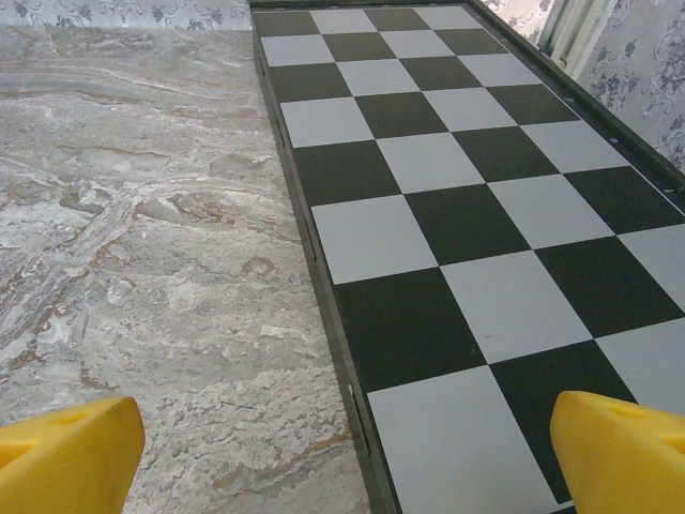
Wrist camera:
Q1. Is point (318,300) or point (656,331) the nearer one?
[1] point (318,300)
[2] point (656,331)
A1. [2] point (656,331)

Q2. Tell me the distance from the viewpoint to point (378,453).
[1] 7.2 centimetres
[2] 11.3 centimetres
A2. [2] 11.3 centimetres

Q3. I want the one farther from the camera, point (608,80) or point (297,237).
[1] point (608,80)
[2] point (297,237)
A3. [1] point (608,80)

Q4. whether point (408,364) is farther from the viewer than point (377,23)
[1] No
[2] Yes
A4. [1] No

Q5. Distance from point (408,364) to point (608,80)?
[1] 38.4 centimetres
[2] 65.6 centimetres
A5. [1] 38.4 centimetres

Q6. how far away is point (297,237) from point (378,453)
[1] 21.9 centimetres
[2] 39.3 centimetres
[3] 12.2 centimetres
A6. [3] 12.2 centimetres

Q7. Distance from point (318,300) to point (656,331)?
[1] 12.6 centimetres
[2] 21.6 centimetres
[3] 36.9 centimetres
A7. [1] 12.6 centimetres

